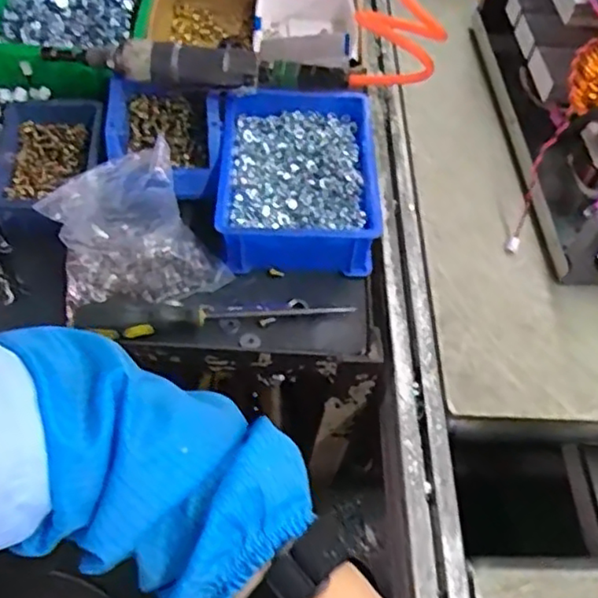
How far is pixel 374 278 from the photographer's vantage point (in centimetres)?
60.8

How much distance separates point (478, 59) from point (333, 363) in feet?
1.70

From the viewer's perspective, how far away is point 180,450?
305 mm

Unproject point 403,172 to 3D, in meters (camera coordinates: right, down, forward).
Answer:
(0.117, -0.142, 0.705)

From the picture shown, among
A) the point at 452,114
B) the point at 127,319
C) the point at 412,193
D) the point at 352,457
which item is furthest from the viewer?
the point at 352,457

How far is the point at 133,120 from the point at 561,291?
468 mm

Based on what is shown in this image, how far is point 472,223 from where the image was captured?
668mm

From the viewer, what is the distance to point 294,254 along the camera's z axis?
22.77 inches

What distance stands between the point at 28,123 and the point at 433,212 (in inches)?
16.82

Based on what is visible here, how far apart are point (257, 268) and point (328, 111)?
0.19 meters

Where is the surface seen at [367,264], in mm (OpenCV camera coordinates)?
(65, -32, 592)

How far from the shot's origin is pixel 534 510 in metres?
1.06

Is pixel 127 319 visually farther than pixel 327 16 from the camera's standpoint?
No

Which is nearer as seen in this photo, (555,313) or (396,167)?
(555,313)

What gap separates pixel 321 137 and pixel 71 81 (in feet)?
0.92

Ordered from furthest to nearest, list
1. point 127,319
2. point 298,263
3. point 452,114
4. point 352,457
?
point 352,457 → point 452,114 → point 298,263 → point 127,319

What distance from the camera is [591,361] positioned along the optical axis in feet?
1.88

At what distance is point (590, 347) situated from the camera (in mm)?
582

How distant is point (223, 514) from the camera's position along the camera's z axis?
11.37 inches

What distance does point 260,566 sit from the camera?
0.985 feet

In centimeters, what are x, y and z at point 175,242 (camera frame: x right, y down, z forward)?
(-11.4, -5.2, 58.1)

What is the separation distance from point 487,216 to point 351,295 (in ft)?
0.64

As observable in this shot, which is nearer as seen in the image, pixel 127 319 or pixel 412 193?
pixel 127 319
